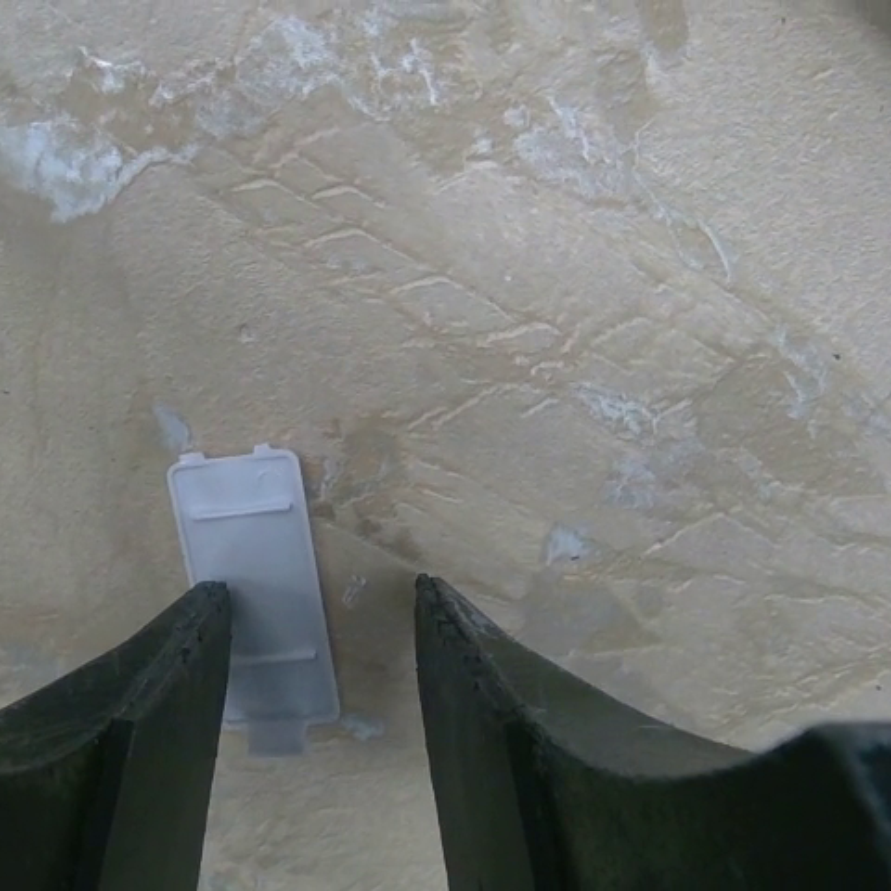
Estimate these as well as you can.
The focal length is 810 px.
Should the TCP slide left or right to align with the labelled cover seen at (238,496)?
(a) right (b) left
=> (b)
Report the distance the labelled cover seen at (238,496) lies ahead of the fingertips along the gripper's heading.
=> 1.3 cm
